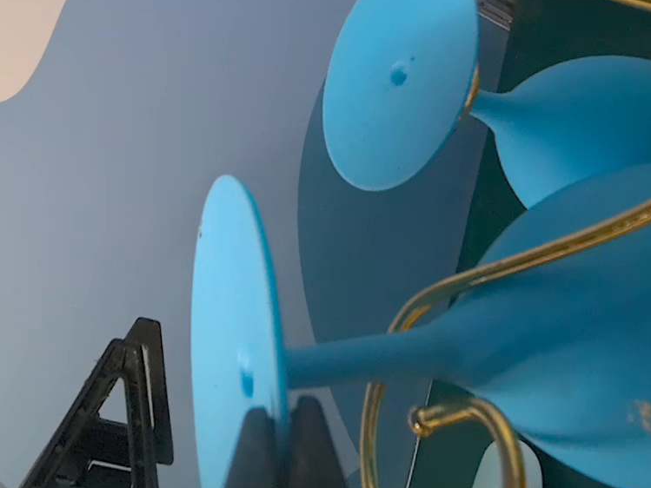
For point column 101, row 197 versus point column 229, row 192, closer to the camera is point column 229, row 192.
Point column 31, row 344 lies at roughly 59.2 cm from the camera.
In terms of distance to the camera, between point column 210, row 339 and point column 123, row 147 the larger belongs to point column 123, row 147.
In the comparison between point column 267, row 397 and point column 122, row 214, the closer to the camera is point column 267, row 397.
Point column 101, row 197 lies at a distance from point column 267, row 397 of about 56.0 cm.
